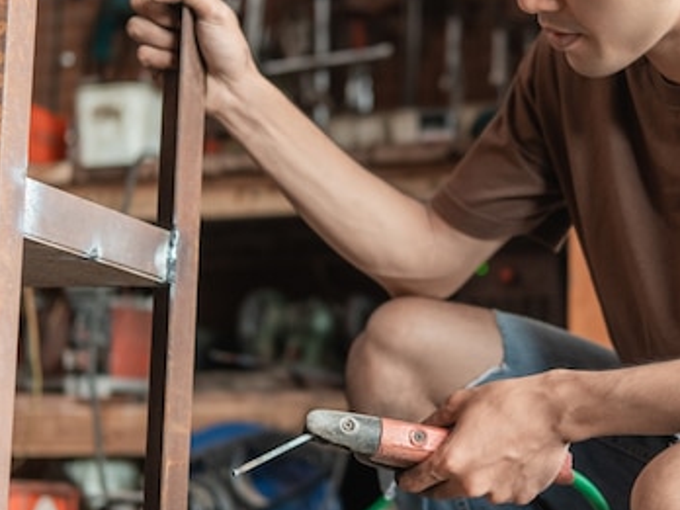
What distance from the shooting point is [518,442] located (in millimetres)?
1397

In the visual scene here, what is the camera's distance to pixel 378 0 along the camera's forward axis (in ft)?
13.7

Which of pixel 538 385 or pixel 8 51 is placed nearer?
pixel 8 51

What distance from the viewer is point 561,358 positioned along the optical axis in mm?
1813

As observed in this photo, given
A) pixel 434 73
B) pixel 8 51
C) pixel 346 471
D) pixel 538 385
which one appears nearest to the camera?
pixel 8 51

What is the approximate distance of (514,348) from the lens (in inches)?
70.5

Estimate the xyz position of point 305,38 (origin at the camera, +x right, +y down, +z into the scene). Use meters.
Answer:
(-0.09, -0.59, 4.06)

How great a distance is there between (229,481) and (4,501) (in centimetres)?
212

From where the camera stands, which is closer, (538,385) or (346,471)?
(538,385)

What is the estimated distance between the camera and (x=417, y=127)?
3508 mm

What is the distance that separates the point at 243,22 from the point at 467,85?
67cm

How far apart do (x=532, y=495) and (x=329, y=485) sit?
184 cm

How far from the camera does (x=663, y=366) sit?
4.54 feet

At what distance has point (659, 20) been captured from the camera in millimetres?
1533

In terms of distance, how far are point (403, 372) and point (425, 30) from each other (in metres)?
2.47

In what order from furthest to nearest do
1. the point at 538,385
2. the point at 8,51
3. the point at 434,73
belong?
1. the point at 434,73
2. the point at 538,385
3. the point at 8,51

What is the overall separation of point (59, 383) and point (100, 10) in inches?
49.5

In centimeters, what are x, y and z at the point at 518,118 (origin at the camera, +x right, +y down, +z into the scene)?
(22, -17, 187)

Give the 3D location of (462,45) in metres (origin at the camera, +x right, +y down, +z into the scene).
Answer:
(0.33, -0.57, 4.07)

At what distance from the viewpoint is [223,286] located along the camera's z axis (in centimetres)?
436

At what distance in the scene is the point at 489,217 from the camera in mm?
1857

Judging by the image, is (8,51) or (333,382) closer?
(8,51)

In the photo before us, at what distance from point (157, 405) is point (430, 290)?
509 mm
